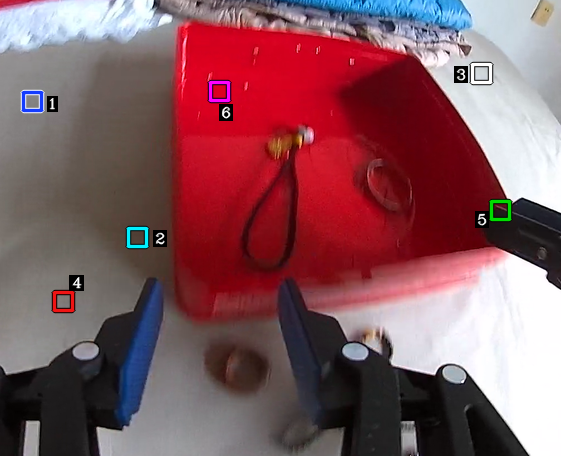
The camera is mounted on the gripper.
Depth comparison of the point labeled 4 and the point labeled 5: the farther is the point labeled 4.
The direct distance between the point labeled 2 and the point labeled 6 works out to 17.0 cm.
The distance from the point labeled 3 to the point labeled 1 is 70.8 cm.
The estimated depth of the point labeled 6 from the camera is 30.5 cm.
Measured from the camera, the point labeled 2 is 21.2 cm away.
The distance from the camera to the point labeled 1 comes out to 24.3 cm.
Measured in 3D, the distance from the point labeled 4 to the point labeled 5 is 24.8 cm.
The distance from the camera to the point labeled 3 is 52.7 cm.
